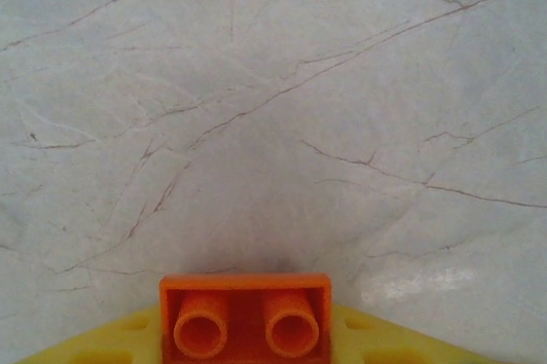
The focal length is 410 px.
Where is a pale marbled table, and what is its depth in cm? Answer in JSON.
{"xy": [228, 81], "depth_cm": 8.8}
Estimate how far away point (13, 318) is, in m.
0.094
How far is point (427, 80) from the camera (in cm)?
8.9
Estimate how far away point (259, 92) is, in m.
0.088
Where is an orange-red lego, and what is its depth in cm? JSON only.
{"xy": [246, 333], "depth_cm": 7.8}
